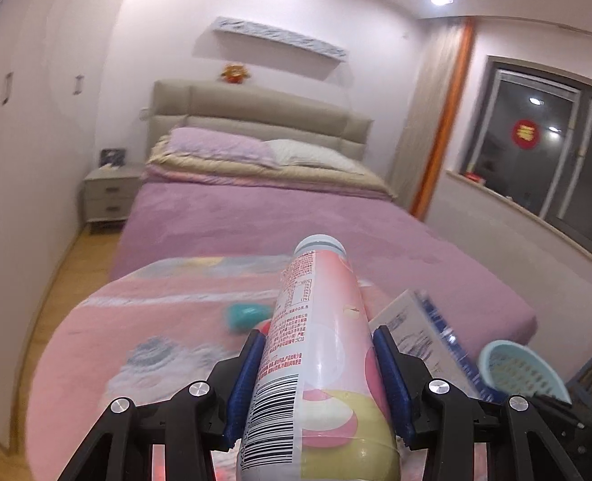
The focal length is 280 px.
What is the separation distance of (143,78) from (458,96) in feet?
8.873

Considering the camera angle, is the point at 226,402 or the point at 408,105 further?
the point at 408,105

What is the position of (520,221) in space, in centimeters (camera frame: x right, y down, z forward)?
(165.6, -18.9, 157.2)

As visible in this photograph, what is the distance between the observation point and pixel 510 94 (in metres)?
1.620

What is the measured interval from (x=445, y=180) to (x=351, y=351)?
2618 mm

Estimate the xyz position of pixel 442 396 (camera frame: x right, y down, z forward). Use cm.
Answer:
(4.1, 4.4, 6.1)

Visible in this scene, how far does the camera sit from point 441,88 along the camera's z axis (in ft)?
6.774

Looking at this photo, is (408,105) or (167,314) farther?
(408,105)

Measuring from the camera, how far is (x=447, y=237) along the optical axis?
7.247 feet

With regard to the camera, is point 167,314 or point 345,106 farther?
point 345,106

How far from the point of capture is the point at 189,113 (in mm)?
1816

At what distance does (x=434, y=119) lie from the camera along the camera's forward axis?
85.67 inches

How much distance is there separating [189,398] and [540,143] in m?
2.509

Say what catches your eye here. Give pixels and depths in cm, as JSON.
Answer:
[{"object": "purple cover", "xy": [275, 212], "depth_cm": 129.3}, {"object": "round pink table", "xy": [141, 329], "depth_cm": 29.7}]

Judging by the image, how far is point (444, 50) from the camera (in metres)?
1.951

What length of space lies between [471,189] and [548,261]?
0.912 m

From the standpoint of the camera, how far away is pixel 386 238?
129.7cm

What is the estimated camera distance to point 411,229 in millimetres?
1552
